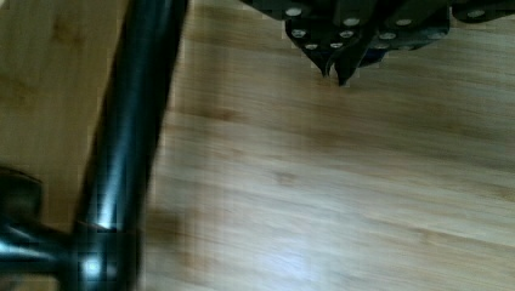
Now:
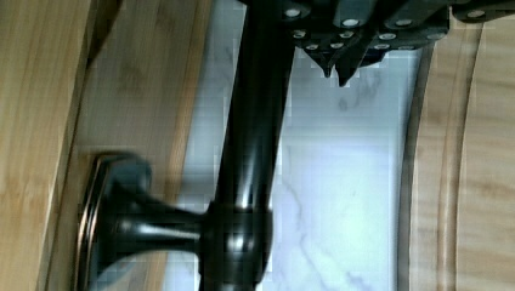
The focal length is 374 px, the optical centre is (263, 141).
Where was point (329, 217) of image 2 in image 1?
out of view
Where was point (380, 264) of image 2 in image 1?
out of view
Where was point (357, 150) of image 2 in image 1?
out of view
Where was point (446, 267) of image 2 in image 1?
out of view
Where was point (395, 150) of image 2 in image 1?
out of view
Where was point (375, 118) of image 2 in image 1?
out of view
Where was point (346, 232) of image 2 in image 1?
out of view
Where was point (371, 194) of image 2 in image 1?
out of view
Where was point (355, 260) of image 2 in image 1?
out of view
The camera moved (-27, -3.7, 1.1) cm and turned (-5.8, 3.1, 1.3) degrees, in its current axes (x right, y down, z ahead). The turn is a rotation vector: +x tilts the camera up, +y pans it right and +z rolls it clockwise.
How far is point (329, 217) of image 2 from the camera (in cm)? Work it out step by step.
Same point in image 1: out of view, so can't triangulate
Depth ≈ 21.6 cm
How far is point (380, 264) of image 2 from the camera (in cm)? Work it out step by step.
Same point in image 1: out of view, so can't triangulate
Depth ≈ 21.3 cm
